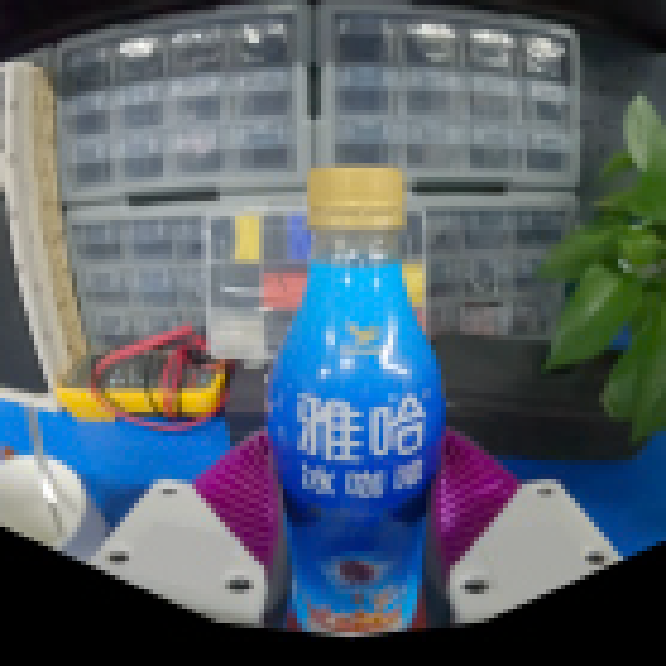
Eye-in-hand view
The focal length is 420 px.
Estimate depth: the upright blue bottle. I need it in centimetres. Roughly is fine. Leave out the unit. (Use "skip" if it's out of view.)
10
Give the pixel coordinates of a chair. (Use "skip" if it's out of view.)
skip
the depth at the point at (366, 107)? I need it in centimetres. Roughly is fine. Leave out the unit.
32
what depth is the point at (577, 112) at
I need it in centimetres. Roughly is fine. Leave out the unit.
32
